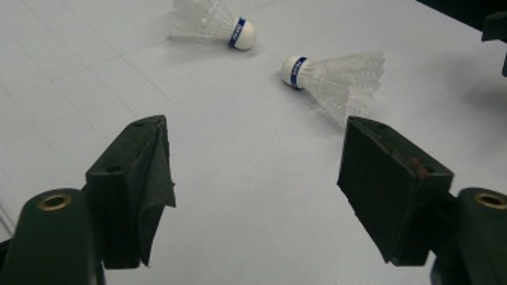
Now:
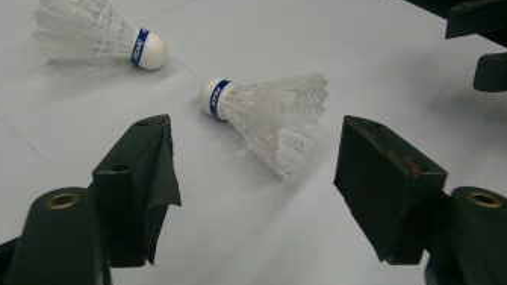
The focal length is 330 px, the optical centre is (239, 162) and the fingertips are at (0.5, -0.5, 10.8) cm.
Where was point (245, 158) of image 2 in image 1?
[315, 117]
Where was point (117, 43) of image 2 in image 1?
[220, 27]
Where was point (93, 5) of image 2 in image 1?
out of view
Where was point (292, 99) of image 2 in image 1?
[354, 74]
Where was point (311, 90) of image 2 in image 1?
[370, 67]
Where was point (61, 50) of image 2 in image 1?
[181, 29]
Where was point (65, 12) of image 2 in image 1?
[194, 0]
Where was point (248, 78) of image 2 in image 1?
[321, 56]
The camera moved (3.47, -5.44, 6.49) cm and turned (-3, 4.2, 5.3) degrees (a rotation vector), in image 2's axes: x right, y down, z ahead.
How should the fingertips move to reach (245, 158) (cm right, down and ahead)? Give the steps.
In image 1: (315, 117)
Lens distortion: small
Corrected for the turn = (315, 117) rotated by (3, -4.2, -5.3) degrees = (285, 94)
Parallax in y = 94 − 158 = -64 px
Pixels from centre = 94 − 162 = -68 px
Depth = (focal length × move down − pixels from centre × move ahead) / parallax = (330 × (-5.44) − (-68) × 6.49) / (-64) = (-1795.2 − (-441.32)) / (-64) = -1353.88 / (-64) = 21.2 cm
Right of the camera = (x − centre x) × depth / focal length = (245 − 239) × 21.2 / 330 = 0.4 cm
Down from the camera = (y − centre y) × depth / focal length = (158 − 162) × 21.2 / 330 = -0.3 cm
Offset = (right, down, depth) − fingertips = (0.4, -0.3, 21.2) − (0.5, -0.5, 10.8) = (-0.1, 0.2, 10.4) cm
Between the fingers? no
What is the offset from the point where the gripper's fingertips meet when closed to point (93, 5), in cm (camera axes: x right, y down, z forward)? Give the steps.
In image 1: out of view, so can't triangulate
Depth by eye ≈ 20.7 cm
Right of the camera ≈ -9.3 cm
Down from the camera ≈ -10.0 cm
Offset = (right, down, depth) − fingertips = (-9.3, -10.0, 20.7) − (0.5, -0.5, 10.8) = (-9.8, -9.5, 9.9) cm
Between the fingers? no
